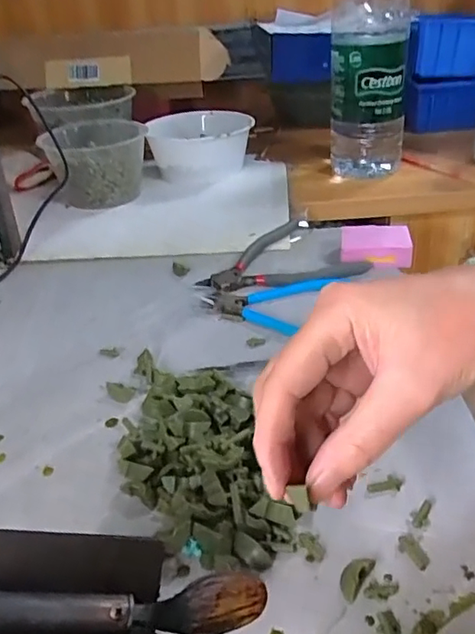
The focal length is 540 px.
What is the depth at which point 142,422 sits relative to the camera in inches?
16.08

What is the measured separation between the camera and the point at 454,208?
71.3cm

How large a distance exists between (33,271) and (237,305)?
10.49 inches

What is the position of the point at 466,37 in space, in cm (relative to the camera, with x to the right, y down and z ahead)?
(36.8, -44.7, 84.0)

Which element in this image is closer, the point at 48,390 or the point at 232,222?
the point at 48,390

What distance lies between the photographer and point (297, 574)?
30.0 cm

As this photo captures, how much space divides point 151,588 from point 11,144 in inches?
39.73

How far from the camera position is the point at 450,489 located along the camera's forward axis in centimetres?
33.1

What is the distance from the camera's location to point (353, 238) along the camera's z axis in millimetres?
572

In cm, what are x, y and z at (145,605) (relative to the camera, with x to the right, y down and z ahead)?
(-3.8, 11.8, 22.9)

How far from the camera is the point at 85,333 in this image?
0.51 metres

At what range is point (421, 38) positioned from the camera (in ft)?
2.77

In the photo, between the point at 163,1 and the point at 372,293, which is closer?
the point at 372,293

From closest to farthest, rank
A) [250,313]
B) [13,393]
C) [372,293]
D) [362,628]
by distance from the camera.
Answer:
1. [372,293]
2. [362,628]
3. [13,393]
4. [250,313]

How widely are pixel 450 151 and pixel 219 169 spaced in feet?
1.22

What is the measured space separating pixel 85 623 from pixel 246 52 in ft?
3.90

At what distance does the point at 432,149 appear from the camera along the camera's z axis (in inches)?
34.14

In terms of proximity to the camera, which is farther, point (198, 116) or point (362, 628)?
point (198, 116)

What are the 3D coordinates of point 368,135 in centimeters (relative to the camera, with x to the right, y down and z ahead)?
(18.6, -25.9, 75.6)

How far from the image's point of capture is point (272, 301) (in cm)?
52.8

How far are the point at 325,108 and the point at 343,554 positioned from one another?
86.5 cm

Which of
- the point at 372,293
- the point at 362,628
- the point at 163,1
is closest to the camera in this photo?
the point at 372,293
